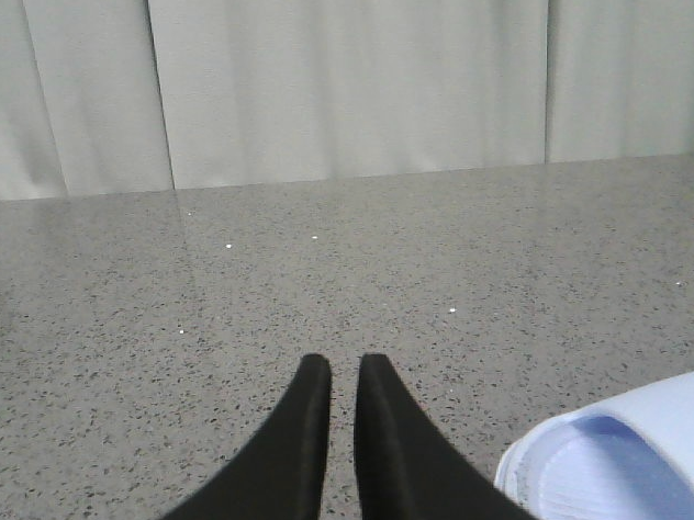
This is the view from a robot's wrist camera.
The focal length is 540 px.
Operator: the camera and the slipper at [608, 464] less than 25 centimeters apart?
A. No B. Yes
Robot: B. Yes
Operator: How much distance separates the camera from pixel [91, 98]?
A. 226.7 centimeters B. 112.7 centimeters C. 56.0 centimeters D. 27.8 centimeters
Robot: C. 56.0 centimeters
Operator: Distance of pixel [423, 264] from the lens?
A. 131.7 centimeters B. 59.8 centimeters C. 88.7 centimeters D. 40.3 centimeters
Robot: D. 40.3 centimeters
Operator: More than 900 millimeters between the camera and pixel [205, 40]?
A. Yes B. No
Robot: B. No
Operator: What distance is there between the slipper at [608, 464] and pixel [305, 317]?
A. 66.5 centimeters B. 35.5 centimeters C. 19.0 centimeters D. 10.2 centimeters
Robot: C. 19.0 centimeters
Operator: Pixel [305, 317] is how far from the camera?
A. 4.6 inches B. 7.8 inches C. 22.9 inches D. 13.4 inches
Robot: D. 13.4 inches
